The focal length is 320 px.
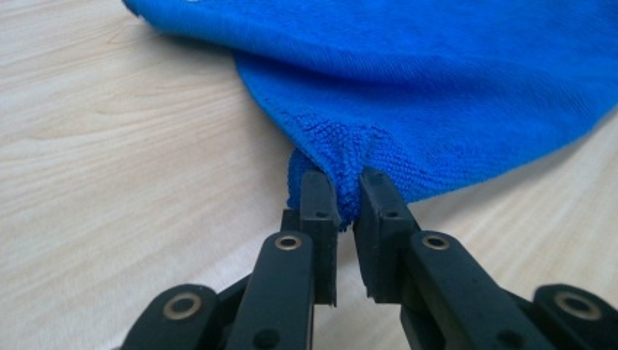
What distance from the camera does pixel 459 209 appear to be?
0.150m

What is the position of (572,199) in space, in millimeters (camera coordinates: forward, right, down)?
(160, 134, 12)

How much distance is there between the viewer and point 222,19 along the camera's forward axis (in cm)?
16.9

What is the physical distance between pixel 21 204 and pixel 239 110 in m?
0.102

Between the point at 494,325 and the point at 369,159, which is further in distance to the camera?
the point at 369,159

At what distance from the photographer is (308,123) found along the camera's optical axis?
0.432ft

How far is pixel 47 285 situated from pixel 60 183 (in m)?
0.044

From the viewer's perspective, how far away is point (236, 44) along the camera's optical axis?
172mm

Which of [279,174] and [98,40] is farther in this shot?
[98,40]

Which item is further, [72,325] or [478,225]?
[478,225]

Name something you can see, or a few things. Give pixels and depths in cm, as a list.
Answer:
- cloth (436, 94): 17.1 cm

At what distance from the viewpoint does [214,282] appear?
12.1 centimetres

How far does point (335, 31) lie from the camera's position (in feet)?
0.623

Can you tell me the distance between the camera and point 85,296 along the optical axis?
0.114 meters

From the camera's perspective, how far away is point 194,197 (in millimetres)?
139

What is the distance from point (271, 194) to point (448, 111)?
0.101m

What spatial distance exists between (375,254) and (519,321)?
0.033 m

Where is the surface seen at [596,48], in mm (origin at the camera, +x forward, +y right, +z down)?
(210, 192, -84)
